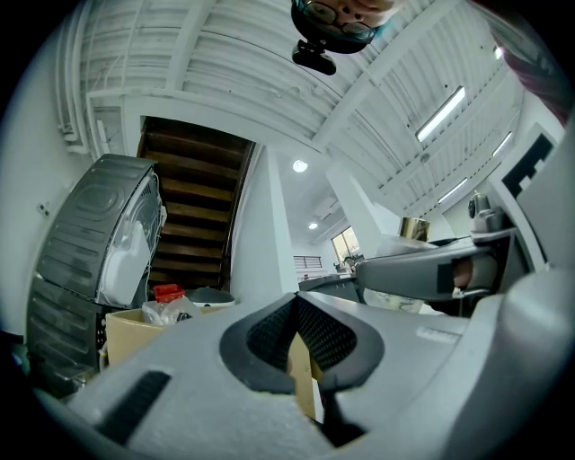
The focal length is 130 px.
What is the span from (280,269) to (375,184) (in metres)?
2.655

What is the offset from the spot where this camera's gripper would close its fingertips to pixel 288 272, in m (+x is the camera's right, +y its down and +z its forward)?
(-0.023, 0.165, 0.531)

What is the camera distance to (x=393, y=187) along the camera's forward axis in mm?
2265

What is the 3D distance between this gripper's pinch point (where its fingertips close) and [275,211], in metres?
0.739

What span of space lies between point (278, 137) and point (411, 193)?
11.641ft

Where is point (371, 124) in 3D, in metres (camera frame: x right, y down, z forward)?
(1.036, -1.352, 1.370)

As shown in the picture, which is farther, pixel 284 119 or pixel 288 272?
pixel 284 119

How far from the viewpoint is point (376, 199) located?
2.455 meters

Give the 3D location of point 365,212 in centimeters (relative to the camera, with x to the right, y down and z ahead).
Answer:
(66.5, -14.0, 114.7)

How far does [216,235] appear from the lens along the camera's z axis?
1625 millimetres

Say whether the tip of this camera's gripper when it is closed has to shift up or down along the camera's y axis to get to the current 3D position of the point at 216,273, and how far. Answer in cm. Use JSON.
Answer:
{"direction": "down", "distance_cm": 63.5}

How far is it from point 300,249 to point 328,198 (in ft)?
10.450

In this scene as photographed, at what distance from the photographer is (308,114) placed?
1.256 meters

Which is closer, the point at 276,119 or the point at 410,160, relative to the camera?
the point at 276,119

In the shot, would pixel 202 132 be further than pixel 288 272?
Yes

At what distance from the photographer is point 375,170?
204.7cm

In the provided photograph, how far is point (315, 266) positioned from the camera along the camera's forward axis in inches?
279.41

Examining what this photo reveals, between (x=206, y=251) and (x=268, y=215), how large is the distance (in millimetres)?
1337

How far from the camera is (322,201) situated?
5.365 m

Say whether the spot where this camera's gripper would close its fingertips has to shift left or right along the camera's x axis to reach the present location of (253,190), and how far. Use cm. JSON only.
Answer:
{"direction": "left", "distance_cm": 41.1}

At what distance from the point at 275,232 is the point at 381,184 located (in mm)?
2623

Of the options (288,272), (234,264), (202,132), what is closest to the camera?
(288,272)

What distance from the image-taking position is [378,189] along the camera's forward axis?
2.481 metres

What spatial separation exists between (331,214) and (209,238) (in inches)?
213.51

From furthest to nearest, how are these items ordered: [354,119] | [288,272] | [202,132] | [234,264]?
[234,264]
[354,119]
[202,132]
[288,272]

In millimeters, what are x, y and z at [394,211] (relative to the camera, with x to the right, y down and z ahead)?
(2597, -411, 2952)

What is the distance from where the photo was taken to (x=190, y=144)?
1080 millimetres
